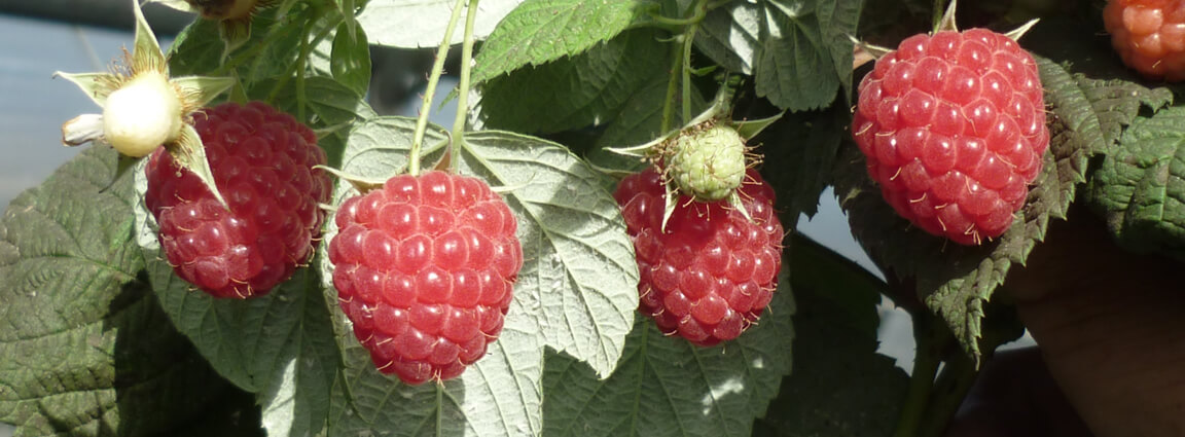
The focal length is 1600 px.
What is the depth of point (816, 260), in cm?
25.5
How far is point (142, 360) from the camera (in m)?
0.243
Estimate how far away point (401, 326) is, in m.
0.175
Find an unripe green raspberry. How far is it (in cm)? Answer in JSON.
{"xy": [708, 162], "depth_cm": 18.7}
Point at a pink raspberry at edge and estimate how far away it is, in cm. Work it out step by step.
Location: (954, 131)
Edge pixels: (947, 31), (966, 244)
Size in the image = sqrt((966 - 947)**2 + (244 - 31)**2) = 214 px
Physical size ~ 2.5 cm
Distance from the camera = focal length * physical size / size in the image = 1600 * 2.5 / 214 = 18.7 cm
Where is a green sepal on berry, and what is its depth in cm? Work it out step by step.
Location: (703, 154)
Edge pixels: (622, 176), (779, 114)
Size in the image = sqrt((779 - 622)**2 + (176 - 114)**2) = 169 px
Physical size ~ 2.0 cm
Distance from the camera = focal length * physical size / size in the image = 1600 * 2.0 / 169 = 18.9 cm
